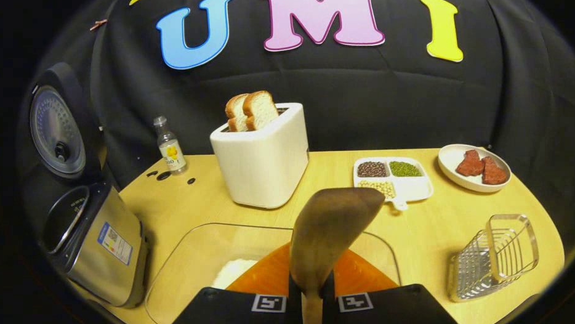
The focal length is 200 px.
(1) Find the distance between the spot at [282, 116] and the camera. [mm] Return JSON.
Solution: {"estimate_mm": 352}
(2) how far is the spot at [439, 184] from the spot at [176, 200] in real life
[mm] Return JSON.
Solution: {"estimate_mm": 603}
(3) How far off is the spot at [324, 174] from whoever took this picture, in mm? Return JSON.
Solution: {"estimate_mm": 439}
